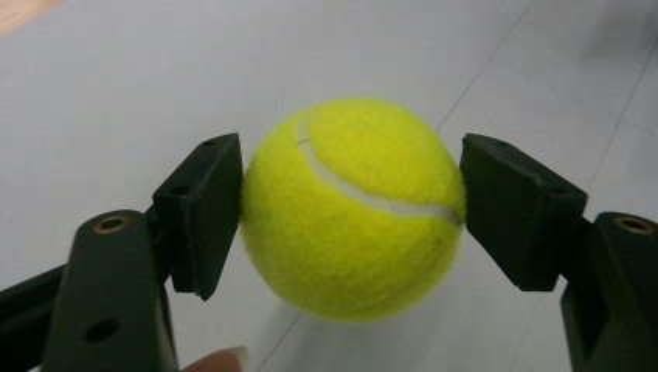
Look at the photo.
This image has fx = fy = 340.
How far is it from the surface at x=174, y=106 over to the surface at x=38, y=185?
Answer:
about 3.5 inches
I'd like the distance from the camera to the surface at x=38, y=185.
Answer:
about 7.5 inches
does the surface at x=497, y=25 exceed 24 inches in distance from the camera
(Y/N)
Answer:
N
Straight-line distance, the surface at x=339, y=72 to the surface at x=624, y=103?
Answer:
about 7.8 inches
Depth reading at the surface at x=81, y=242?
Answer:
about 2.6 inches
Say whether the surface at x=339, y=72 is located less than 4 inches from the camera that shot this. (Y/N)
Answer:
N
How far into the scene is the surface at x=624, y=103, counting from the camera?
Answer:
about 9.0 inches
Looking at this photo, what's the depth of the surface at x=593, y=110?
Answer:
about 8.9 inches
